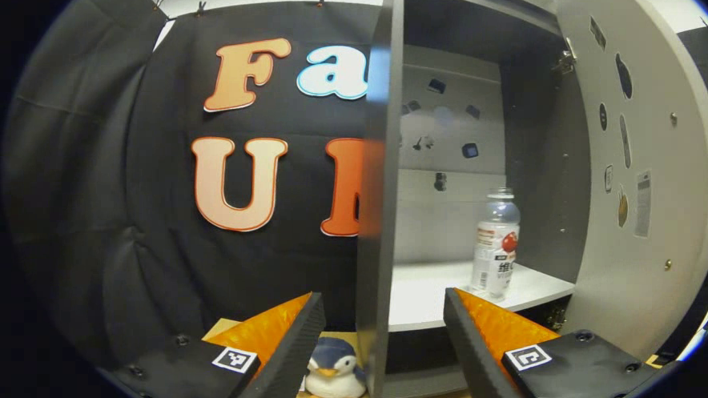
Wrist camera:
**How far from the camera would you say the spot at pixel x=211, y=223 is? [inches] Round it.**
~27 inches

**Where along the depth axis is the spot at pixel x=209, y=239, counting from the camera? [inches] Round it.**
~27 inches

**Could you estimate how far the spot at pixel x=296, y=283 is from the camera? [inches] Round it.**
~27 inches

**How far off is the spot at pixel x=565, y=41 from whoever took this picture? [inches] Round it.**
~10 inches

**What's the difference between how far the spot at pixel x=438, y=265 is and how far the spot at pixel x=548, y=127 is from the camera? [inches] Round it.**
~6 inches

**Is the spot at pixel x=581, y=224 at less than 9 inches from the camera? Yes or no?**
no

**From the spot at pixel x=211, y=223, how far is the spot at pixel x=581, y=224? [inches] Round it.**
~35 inches

